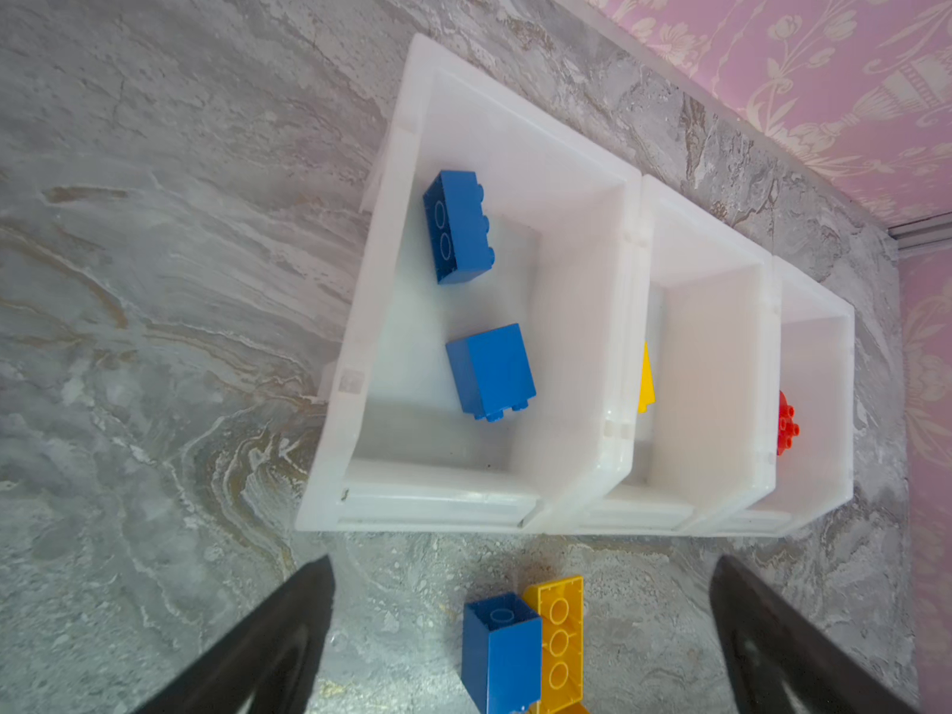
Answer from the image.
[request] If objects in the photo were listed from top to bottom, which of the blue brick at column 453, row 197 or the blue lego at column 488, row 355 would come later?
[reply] The blue lego
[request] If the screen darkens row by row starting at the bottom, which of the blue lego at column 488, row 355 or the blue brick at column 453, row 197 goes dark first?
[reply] The blue lego
